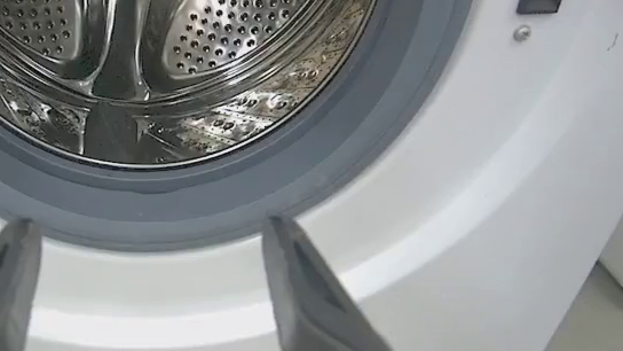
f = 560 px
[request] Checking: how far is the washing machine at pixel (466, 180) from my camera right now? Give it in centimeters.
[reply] 40.2 cm
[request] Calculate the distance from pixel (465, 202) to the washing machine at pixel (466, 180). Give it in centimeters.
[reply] 1.5 cm
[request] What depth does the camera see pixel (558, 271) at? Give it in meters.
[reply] 0.449 m
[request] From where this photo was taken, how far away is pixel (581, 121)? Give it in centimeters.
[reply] 36.7 cm
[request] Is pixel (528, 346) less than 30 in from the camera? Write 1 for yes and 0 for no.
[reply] 1
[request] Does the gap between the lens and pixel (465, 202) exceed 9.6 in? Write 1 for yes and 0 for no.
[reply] 1
